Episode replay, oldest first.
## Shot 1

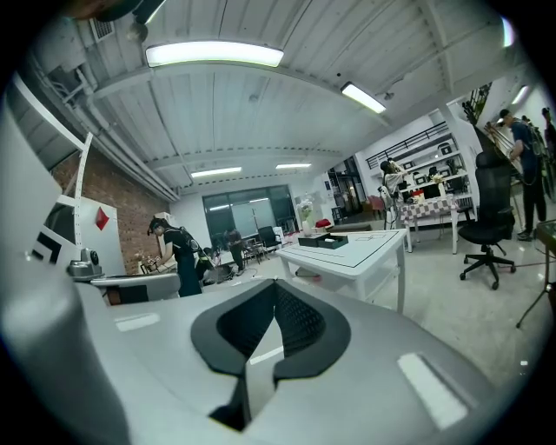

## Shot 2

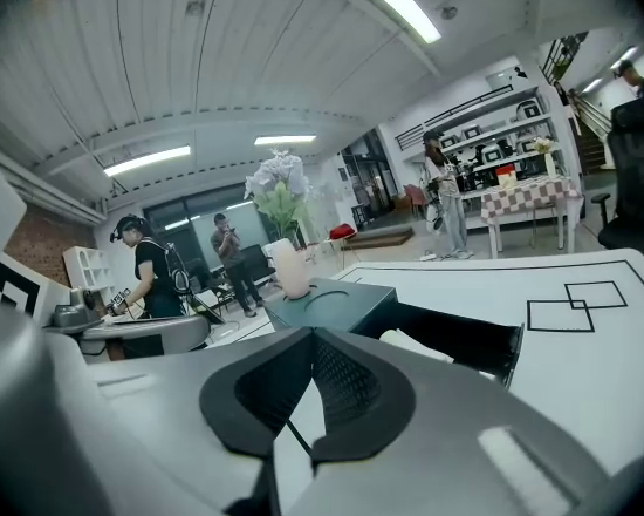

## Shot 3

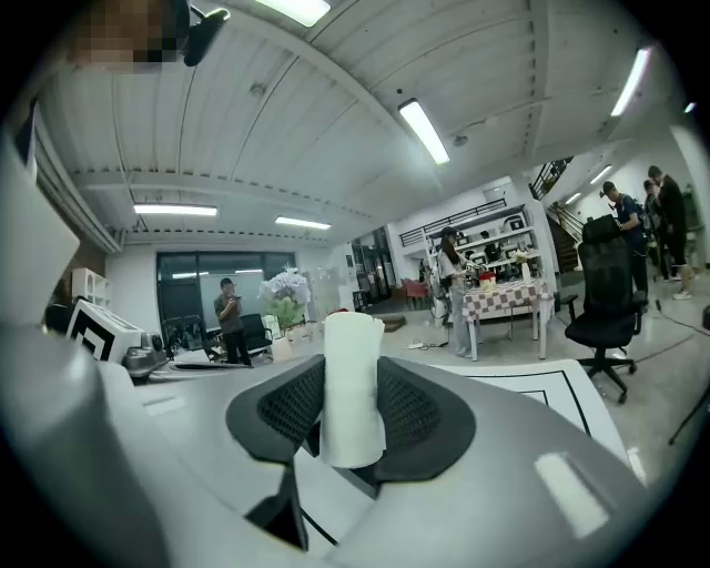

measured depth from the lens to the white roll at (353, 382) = 0.08 m
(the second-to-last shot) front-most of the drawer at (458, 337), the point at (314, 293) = The drawer at (458, 337)
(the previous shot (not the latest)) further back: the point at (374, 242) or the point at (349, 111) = The point at (374, 242)
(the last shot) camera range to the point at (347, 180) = 2.63 m
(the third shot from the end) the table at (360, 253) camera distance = 0.56 m
